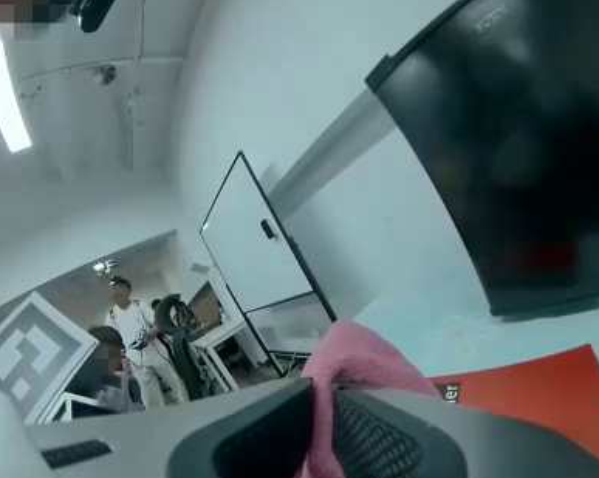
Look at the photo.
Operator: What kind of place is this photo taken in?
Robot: It is an indoor room with white walls, a whiteboard and people in the background.
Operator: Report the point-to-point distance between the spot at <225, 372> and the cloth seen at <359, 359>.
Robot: 2.41 meters
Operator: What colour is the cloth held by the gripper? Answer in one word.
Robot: Pink
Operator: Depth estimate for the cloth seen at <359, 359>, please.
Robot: 0.11 meters
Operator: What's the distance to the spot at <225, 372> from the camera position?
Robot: 2.03 meters
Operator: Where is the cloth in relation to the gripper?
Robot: Between the gripper's fingers
